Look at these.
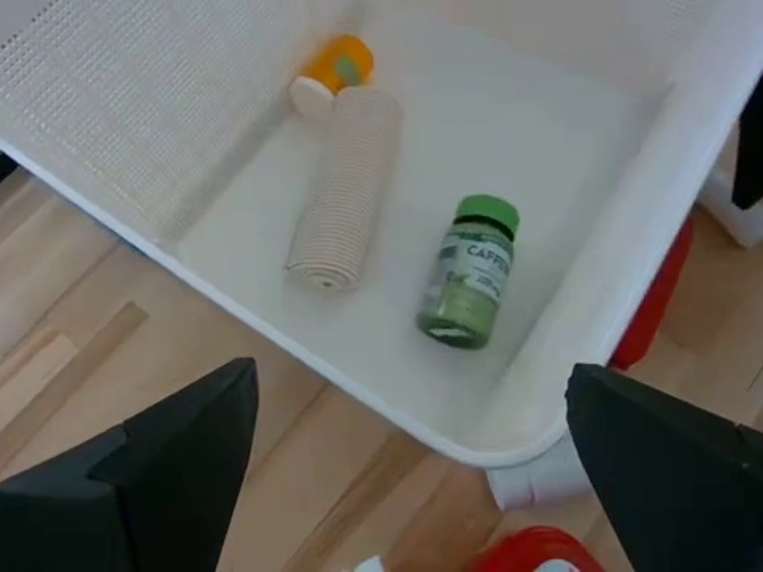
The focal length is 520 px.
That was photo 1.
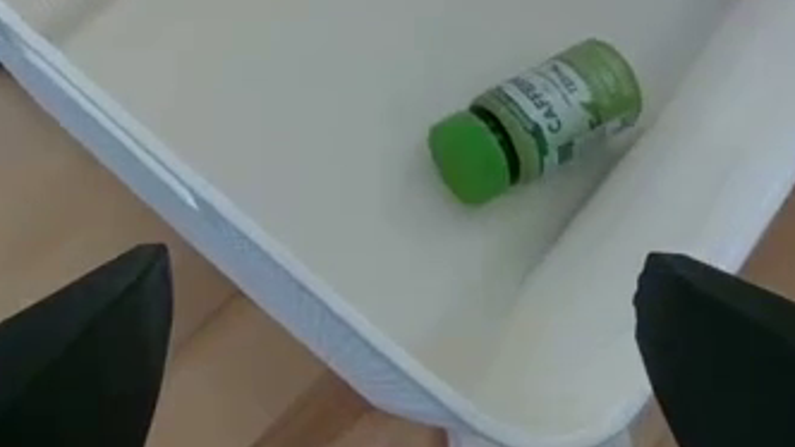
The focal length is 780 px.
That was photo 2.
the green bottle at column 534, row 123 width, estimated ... 5 centimetres
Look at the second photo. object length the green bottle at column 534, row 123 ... 11 centimetres
